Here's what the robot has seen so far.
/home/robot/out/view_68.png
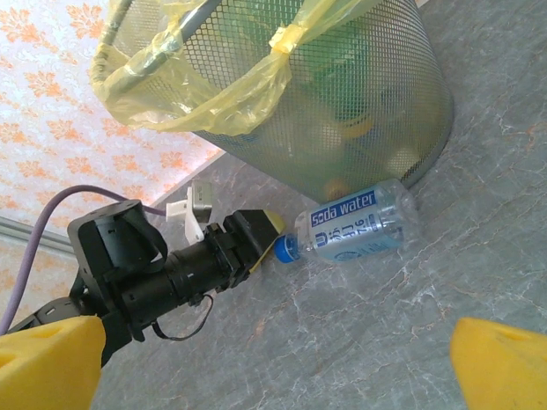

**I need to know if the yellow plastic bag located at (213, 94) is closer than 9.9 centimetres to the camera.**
No.

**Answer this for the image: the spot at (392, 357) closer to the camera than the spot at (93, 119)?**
Yes.

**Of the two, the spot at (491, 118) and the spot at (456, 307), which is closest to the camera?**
The spot at (456, 307).

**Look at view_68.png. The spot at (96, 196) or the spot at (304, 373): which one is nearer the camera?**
The spot at (304, 373).

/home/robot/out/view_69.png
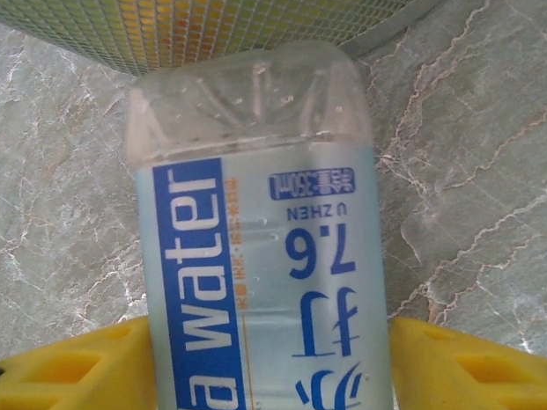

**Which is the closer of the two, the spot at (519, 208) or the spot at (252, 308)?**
The spot at (252, 308).

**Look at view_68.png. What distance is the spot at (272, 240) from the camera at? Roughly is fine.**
39 centimetres.

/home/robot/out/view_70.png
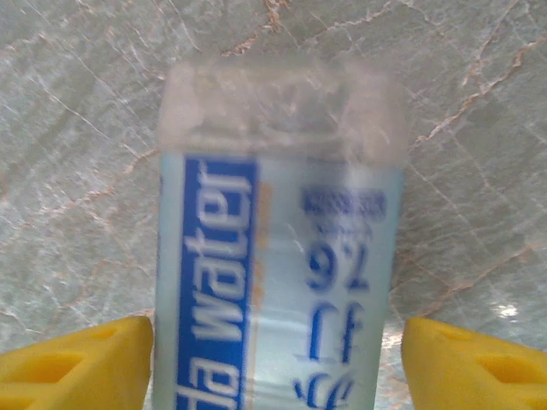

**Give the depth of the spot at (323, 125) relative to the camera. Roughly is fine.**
8 centimetres.

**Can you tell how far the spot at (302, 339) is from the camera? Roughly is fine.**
8 centimetres.

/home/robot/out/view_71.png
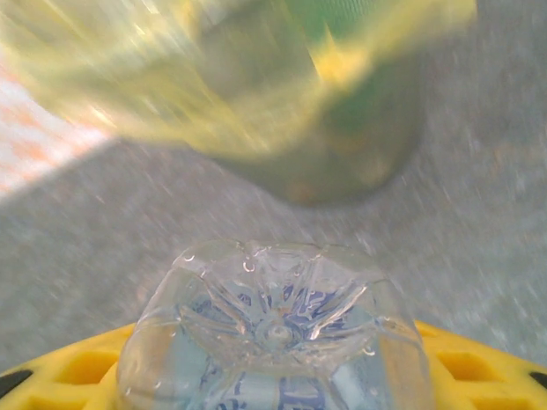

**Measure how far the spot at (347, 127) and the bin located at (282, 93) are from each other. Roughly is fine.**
12 centimetres.

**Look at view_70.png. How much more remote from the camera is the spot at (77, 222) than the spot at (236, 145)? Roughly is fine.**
7 centimetres.

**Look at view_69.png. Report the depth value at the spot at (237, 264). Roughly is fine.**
7 centimetres.

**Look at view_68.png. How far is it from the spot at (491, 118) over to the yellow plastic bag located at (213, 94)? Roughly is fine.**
29 centimetres.

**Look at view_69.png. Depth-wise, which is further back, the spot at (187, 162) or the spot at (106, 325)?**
The spot at (106, 325).

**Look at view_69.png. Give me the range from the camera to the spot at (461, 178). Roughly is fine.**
11 centimetres.

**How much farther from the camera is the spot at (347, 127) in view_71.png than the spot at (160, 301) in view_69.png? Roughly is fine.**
18 centimetres.

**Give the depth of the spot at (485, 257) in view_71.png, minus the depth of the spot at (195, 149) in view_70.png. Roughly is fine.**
22 centimetres.

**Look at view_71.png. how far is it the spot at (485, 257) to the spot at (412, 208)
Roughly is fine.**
8 centimetres.

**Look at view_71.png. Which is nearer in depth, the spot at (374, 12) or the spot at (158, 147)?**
The spot at (374, 12).

